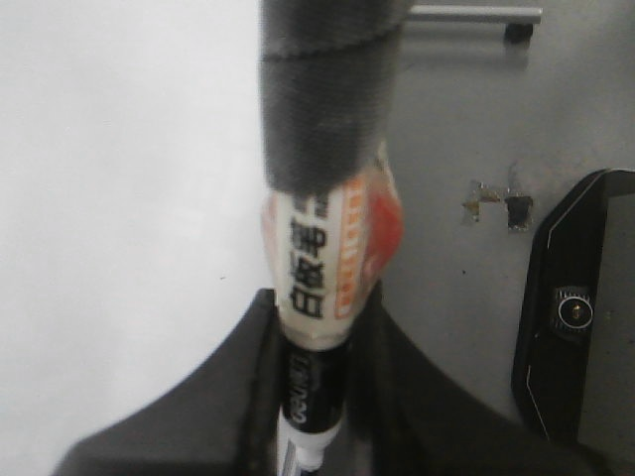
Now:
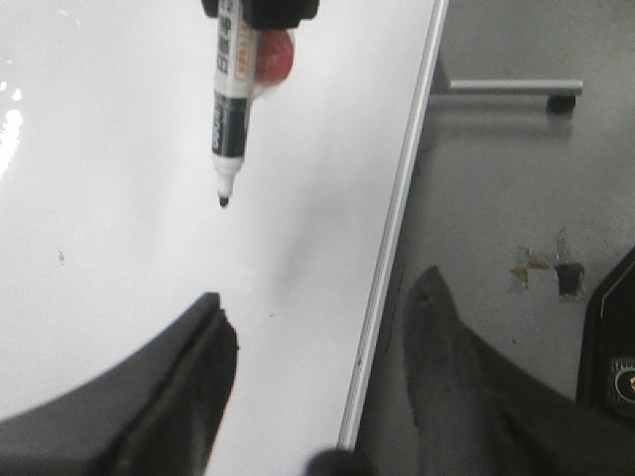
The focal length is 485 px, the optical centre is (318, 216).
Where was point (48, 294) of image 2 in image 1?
out of view
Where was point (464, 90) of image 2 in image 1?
[424, 16]
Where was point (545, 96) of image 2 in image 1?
[503, 24]
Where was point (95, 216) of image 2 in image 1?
[4, 174]
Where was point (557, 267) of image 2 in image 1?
[507, 200]
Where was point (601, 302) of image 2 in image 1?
[548, 234]
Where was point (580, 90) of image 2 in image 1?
[539, 18]
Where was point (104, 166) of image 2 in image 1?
[10, 112]
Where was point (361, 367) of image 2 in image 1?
hidden
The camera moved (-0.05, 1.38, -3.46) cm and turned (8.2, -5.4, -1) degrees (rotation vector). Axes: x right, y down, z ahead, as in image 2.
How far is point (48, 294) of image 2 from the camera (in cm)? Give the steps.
Same point in image 1: out of view, so can't triangulate
Estimated depth ~ 29.9 cm
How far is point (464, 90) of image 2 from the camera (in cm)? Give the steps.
Same point in image 1: (424, 16)
Lens distortion: small
Without the rotation = (424, 16) rotated by (-8.2, 5.4, 1) degrees = (470, 92)
Shift in x = 470 - 464 = 6 px, too small to triangulate
Estimated depth ~ 124.2 cm
